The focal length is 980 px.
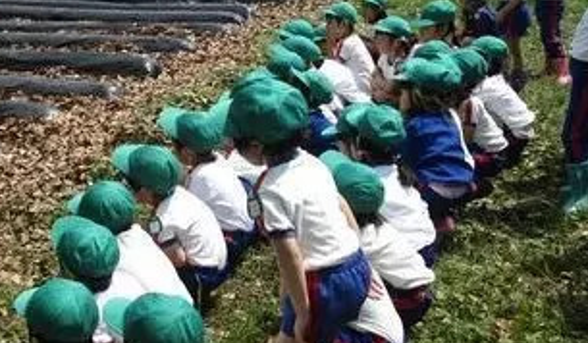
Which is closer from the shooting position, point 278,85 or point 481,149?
point 278,85

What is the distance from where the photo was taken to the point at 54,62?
11.1m

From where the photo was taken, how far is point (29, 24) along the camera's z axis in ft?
44.5

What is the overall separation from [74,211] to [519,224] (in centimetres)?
336

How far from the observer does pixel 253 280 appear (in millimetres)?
6239

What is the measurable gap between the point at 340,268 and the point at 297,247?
0.99 ft

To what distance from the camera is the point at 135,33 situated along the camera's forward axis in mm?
12807

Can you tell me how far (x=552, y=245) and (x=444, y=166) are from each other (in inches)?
39.7

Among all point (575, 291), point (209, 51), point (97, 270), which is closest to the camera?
point (97, 270)

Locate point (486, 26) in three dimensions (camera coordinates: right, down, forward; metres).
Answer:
(1.84, -1.40, 9.87)

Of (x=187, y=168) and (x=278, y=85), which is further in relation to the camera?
(x=187, y=168)

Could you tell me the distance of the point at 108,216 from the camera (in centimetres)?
467

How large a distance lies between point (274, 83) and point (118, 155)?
1671mm

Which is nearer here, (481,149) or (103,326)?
(103,326)

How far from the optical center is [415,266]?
5.01 meters

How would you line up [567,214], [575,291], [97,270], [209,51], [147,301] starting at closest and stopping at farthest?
[147,301], [97,270], [575,291], [567,214], [209,51]

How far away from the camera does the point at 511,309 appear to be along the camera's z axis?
5.76 meters

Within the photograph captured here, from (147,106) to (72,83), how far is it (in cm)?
112

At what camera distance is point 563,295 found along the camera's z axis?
591cm

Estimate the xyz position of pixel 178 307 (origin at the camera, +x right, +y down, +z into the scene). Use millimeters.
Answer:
(-420, 496, 3549)

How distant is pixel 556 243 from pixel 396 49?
2.44 meters

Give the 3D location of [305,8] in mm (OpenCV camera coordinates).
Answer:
(156, -2418, 14816)

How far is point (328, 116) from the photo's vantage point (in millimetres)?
7252
